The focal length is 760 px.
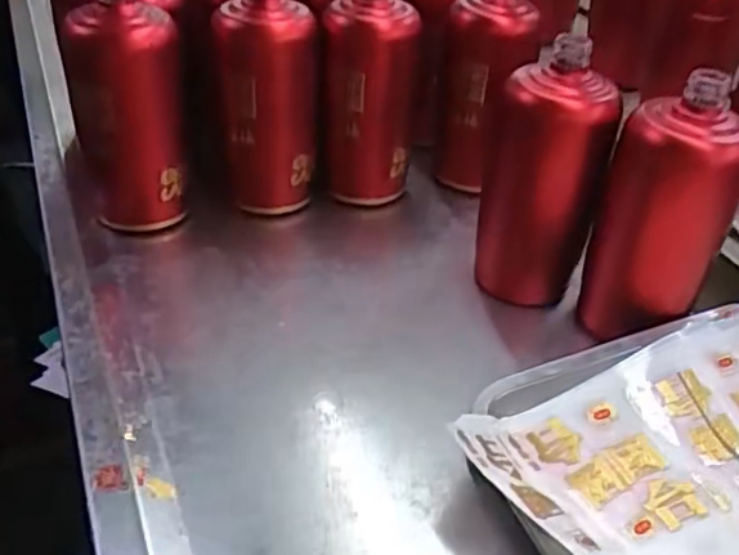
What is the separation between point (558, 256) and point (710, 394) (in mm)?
144

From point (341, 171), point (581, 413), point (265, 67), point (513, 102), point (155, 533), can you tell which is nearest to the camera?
point (155, 533)

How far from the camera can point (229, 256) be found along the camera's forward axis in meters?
0.61

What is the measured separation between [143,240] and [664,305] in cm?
41.0

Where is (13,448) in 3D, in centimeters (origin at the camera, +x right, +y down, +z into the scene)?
(-53.8, 25.9, 117.6)

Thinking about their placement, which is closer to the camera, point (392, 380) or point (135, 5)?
point (392, 380)

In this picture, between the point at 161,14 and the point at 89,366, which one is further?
the point at 161,14

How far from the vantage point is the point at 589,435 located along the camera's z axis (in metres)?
0.46

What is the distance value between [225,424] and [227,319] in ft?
0.32

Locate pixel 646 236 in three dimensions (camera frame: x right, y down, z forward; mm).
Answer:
(186, -28, 501)

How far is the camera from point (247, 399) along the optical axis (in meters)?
0.48

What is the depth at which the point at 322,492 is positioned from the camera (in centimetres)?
42.3

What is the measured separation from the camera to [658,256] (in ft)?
1.67

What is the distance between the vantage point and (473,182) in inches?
27.09

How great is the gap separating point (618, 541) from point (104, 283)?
39.5 centimetres

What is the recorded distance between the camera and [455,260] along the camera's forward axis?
2.018 ft

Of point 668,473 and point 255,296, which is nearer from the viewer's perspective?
point 668,473

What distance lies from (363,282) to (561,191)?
0.17m

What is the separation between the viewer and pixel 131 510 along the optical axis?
415 mm

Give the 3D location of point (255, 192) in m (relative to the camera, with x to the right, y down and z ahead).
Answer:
(-0.096, -0.072, 0.644)

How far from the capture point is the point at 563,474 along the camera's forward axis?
0.43 meters

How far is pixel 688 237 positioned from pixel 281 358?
0.933 feet

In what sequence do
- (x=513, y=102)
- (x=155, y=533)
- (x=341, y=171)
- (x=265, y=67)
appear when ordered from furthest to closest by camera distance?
(x=341, y=171) > (x=265, y=67) > (x=513, y=102) > (x=155, y=533)
